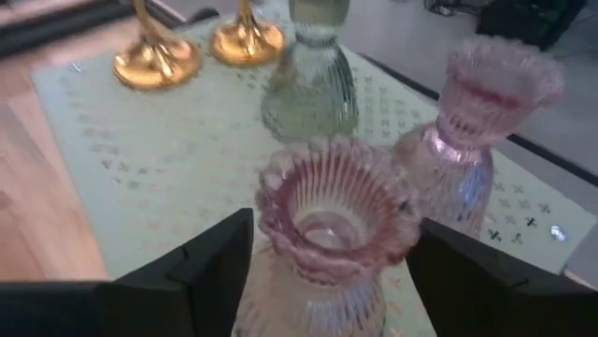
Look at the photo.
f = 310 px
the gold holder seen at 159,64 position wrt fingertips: left 11.6 cm, up 5.0 cm, forward 14.4 cm
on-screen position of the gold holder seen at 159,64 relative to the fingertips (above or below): above
